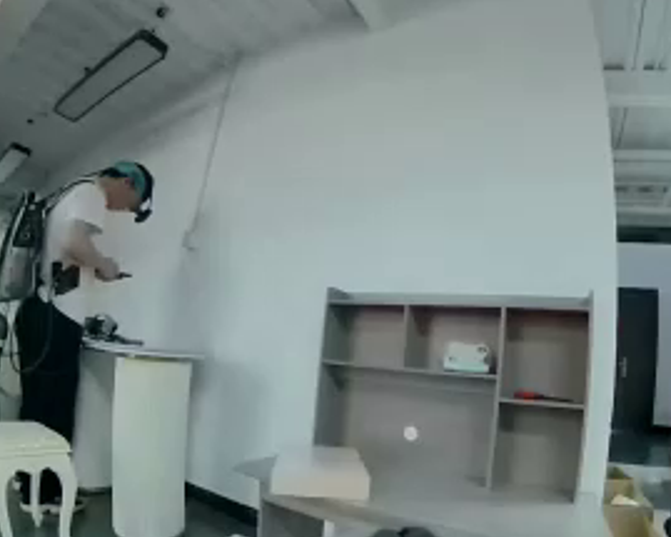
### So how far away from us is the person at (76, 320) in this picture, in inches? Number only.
58.0

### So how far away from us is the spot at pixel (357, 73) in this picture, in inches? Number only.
70.8

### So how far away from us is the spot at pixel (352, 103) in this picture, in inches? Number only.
69.1

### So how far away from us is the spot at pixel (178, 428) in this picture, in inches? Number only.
54.4

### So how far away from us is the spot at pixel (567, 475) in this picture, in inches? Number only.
34.7

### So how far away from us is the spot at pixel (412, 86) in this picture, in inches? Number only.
63.2

